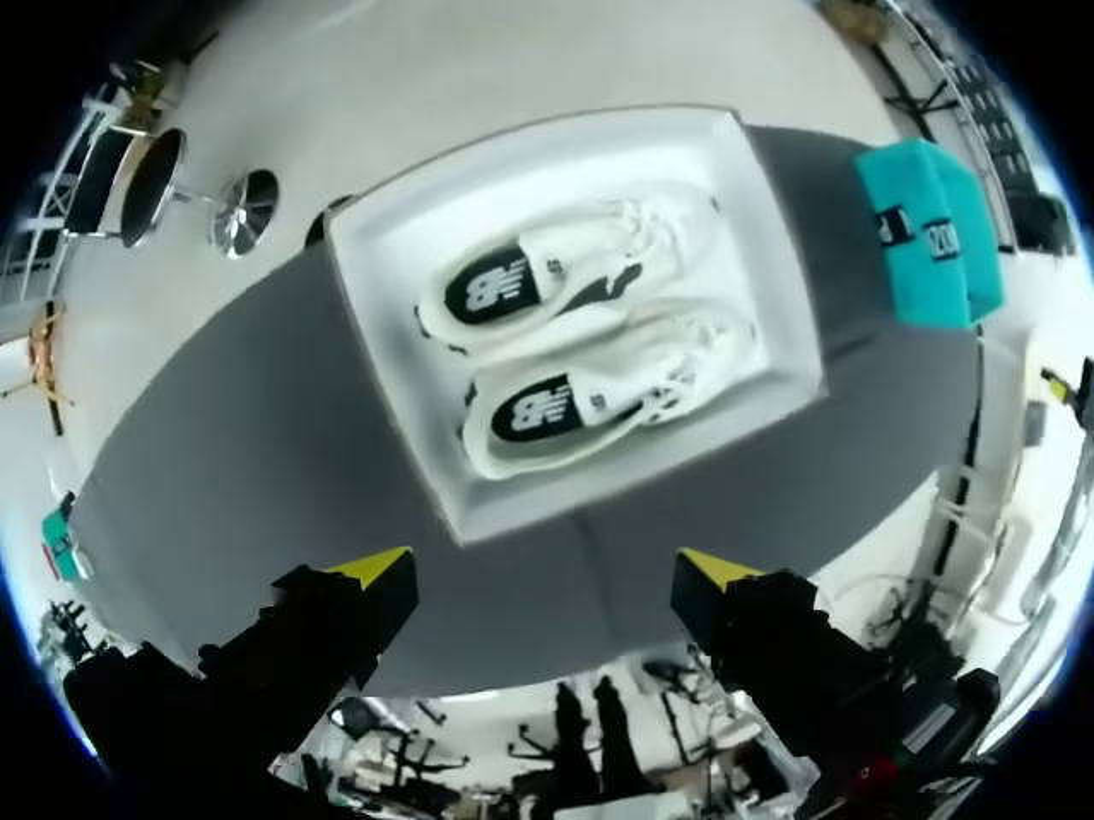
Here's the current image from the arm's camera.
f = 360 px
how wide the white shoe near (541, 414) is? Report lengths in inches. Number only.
2.9
